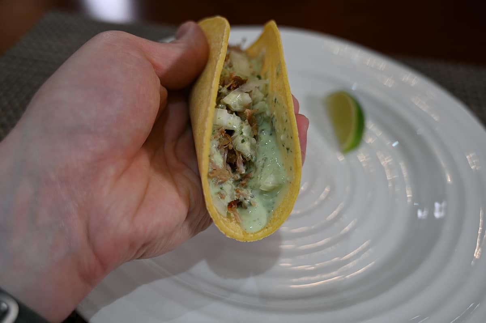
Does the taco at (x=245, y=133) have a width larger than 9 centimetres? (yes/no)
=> No
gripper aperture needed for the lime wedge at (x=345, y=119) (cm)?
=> 1.8 centimetres
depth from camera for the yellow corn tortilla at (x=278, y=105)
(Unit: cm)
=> 15.8 centimetres
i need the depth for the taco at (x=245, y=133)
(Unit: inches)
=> 6.3 inches
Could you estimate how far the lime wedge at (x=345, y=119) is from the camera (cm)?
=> 23.2 centimetres
